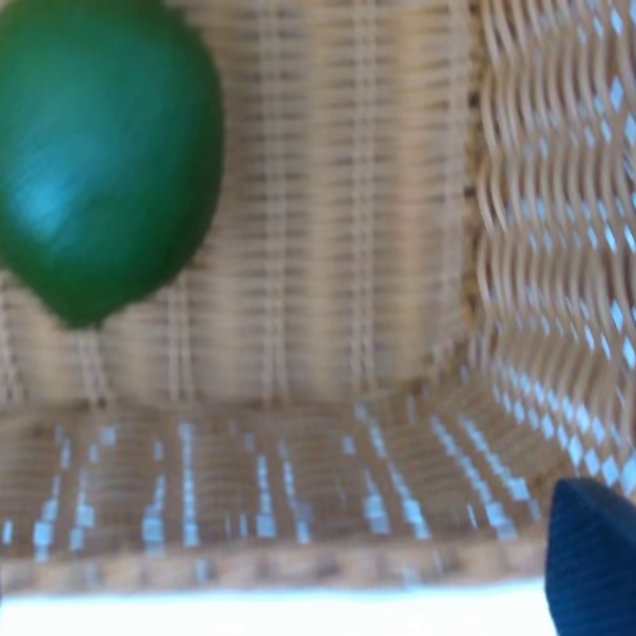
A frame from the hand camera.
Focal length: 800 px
<question>If you walked around to the far side and faced the camera, would the green fruit seen at (93, 118) be on your left or right relative to the basket weave seen at (411, 331)?</question>
<answer>Right</answer>
<question>Which of left or right would make the claim 'the basket weave seen at (411, 331) isn't on the gripper's ___' the truth, judging by the camera view?</question>
<answer>Left</answer>
<question>For a person standing where the camera is and facing the same way, which hand, left or right, is farther from the green fruit seen at (93, 118)?</question>
<answer>Right</answer>
